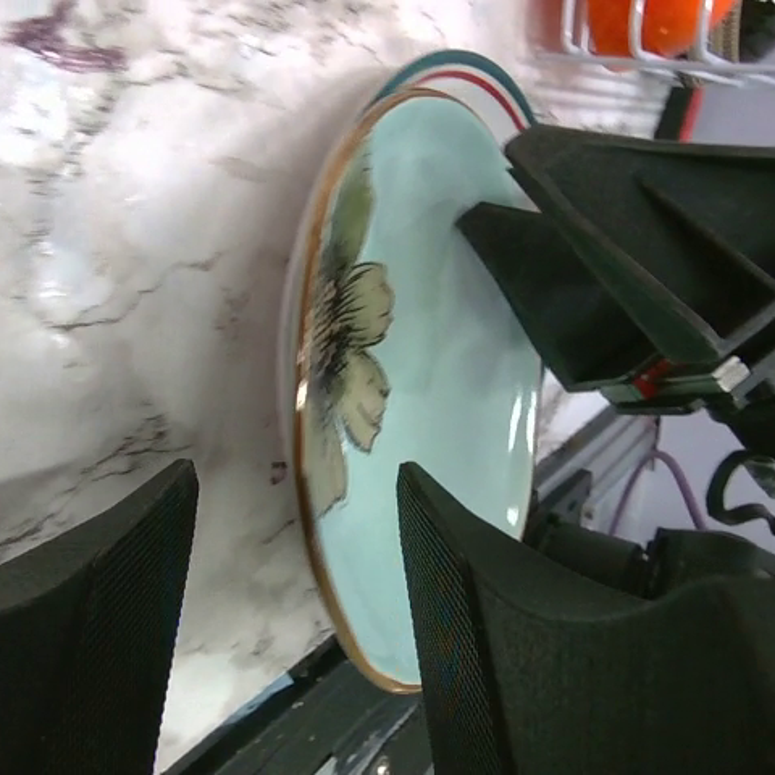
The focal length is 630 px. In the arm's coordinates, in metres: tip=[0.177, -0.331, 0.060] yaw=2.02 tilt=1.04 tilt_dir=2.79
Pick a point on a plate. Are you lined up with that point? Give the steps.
Plate: at (409, 362)
Going straight down, the gripper lands at: (168, 437)
Gap right in the image: about 0.111 m
Gap up in the image: about 0.007 m
Image right, in the arm's axes = (cos(yaw), sin(yaw)) = (cos(2.02), sin(2.02)) = (-0.434, 0.901)
Image up, in the arm's axes = (-sin(yaw), cos(yaw)) = (-0.901, -0.434)
Move = gap right * image right + gap up * image up = 0.111 * (-0.434, 0.901) + 0.007 * (-0.901, -0.434) = (-0.054, 0.097) m
Goal = tip + move = (0.177, -0.331) + (-0.054, 0.097) = (0.123, -0.234) m
Length of the move = sqrt((-0.054)^2 + 0.097^2) = 0.111 m
Lined up (within 0.02 m)? 0.111 >= 0.02, so no
